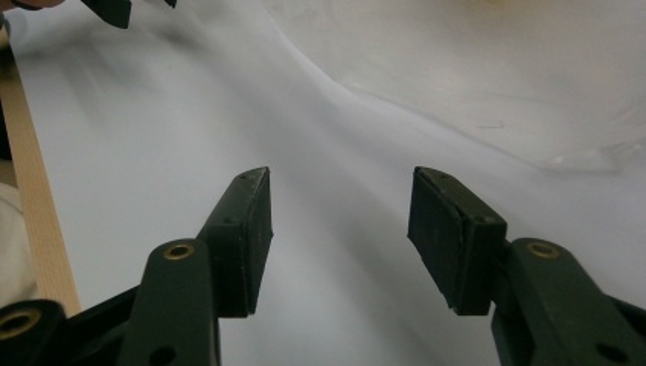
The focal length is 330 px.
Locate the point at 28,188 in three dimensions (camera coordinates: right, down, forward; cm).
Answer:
(-21.0, 0.4, 23.5)

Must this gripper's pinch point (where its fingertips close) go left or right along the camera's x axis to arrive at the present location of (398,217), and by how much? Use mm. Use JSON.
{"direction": "right", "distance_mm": 26}

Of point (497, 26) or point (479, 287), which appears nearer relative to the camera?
point (479, 287)

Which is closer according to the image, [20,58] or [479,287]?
[479,287]

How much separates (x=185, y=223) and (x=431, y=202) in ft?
0.456

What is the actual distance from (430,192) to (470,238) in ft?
0.064

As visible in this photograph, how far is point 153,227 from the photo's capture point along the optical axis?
0.183 m

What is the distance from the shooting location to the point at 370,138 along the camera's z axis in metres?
0.178

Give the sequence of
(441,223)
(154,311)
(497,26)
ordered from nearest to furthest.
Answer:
1. (154,311)
2. (441,223)
3. (497,26)

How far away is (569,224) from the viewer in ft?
0.430

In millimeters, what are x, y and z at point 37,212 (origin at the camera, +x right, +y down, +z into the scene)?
(-189, 20, 218)

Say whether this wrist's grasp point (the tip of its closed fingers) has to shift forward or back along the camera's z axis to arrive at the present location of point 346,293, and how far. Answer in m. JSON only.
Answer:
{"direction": "forward", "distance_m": 0.026}

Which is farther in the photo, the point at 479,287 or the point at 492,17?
the point at 492,17

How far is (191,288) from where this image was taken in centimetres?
6.0

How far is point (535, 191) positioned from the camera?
141mm

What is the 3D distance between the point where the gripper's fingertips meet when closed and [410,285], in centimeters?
4.9

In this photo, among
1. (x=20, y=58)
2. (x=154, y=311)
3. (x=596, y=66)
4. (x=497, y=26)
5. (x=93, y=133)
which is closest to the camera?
(x=154, y=311)

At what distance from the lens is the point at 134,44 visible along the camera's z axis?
30.3cm

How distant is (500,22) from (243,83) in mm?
168

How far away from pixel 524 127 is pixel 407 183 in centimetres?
6.2

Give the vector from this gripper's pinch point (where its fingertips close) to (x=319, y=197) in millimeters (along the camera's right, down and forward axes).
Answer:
(-10, 1, 54)

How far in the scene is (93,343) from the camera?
0.061 metres

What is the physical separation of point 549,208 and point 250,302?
127 mm

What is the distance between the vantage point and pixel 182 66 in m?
0.262

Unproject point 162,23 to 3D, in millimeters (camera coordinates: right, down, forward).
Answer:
(-154, -152, 315)

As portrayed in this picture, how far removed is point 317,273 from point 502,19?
18.6 cm

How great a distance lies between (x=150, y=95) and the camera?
253 millimetres
